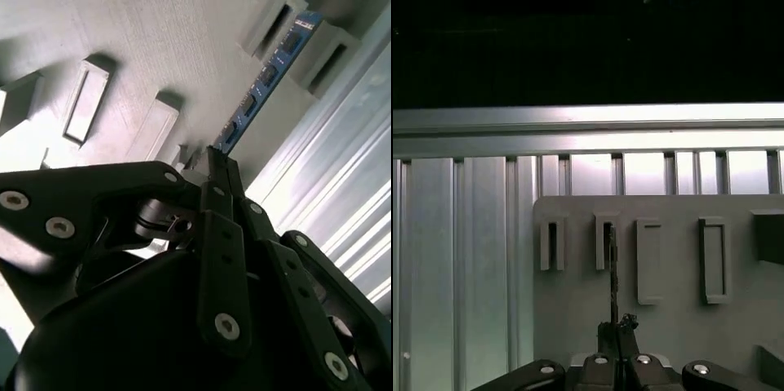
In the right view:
In camera coordinates, the grey holder tray at pixel (676, 334) has a depth of two hundred twenty-eight millimetres.
Between the spot at pixel (728, 161) and the spot at pixel (710, 66), the one that comes first in depth is the spot at pixel (728, 161).
Looking at the spot at pixel (471, 60) and the spot at pixel (582, 233), the one further back is the spot at pixel (471, 60).
The estimated distance from the grey holder tray at pixel (676, 334) to the spot at pixel (710, 66) is nine hundred eighty-eight millimetres.
The scene depth at the spot at pixel (419, 75) is one thousand thirty-four millimetres.
From where the picture was taken, the spot at pixel (439, 81) is about one thousand thirty-one millimetres away.
In camera coordinates, the spot at pixel (705, 61) has a depth of one thousand fifteen millimetres.
